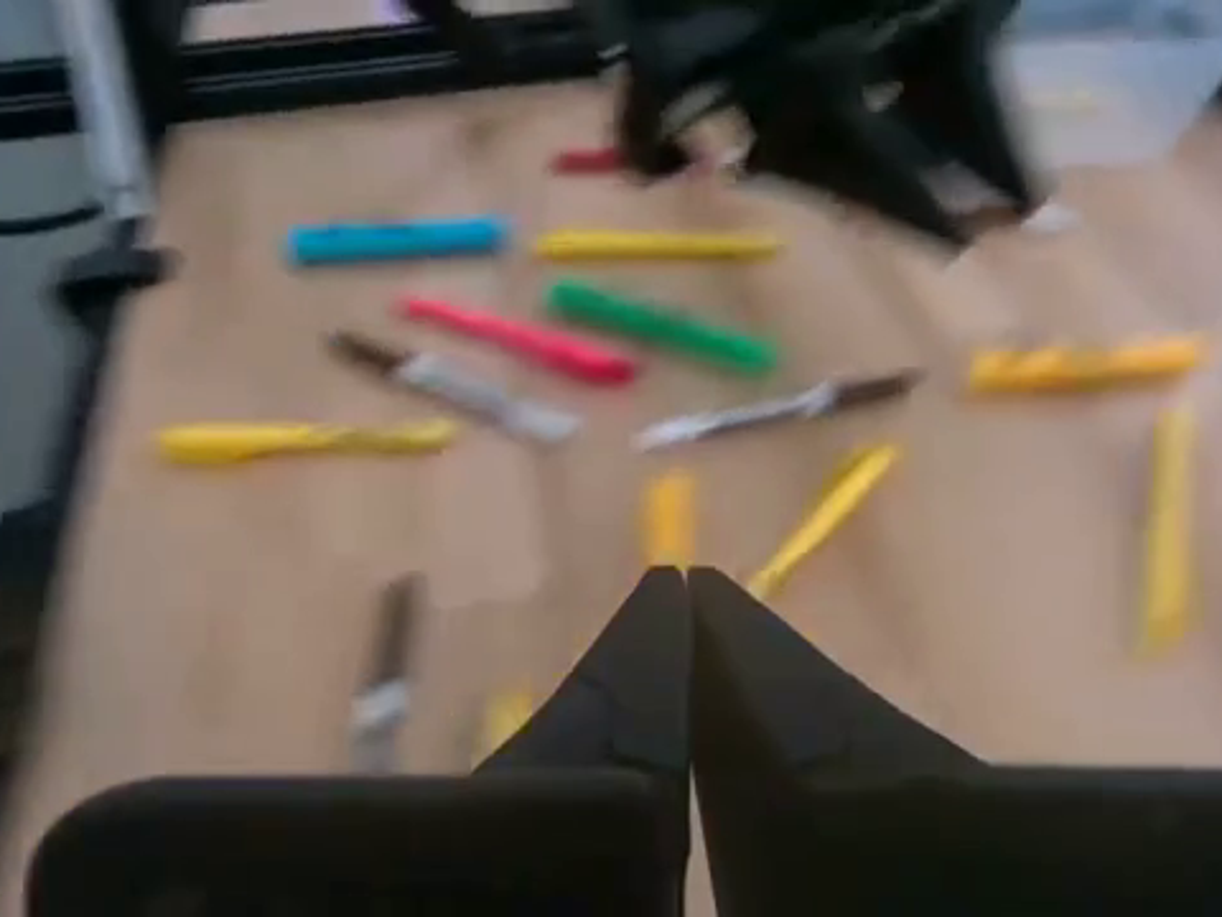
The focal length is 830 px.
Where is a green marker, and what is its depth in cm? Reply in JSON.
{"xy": [581, 304], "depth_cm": 42.3}
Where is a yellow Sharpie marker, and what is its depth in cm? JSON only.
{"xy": [871, 462], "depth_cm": 36.5}
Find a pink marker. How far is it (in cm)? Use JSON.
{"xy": [571, 355], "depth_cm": 40.4}
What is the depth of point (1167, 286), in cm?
45.6
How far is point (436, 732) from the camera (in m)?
0.300
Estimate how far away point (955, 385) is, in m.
0.408
